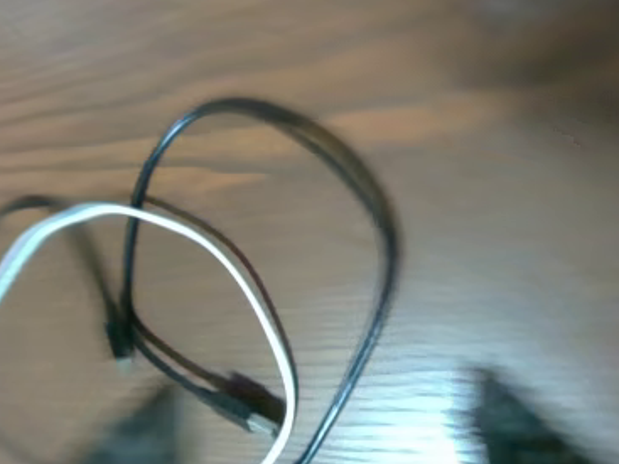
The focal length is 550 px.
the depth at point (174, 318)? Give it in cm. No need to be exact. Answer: roughly 26 centimeters
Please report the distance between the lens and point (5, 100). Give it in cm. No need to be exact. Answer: roughly 31 centimeters
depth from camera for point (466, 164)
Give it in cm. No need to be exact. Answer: roughly 20 centimeters
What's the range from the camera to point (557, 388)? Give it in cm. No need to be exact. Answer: roughly 19 centimeters
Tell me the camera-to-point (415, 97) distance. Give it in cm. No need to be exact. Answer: roughly 21 centimeters
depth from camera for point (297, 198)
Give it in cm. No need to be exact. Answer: roughly 23 centimeters
